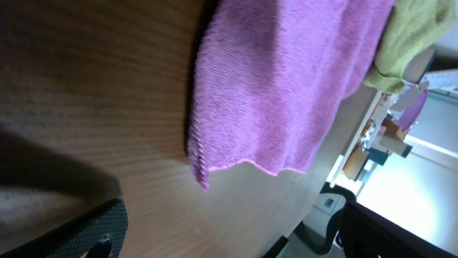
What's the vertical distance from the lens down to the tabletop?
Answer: 7.4 centimeters
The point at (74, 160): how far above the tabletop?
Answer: 0.0 centimeters
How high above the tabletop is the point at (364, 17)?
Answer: 1.8 centimeters
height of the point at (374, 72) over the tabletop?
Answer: 2.5 centimeters
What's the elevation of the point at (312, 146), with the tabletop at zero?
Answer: 2.0 centimeters
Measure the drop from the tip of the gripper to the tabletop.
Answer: 4.2 centimeters
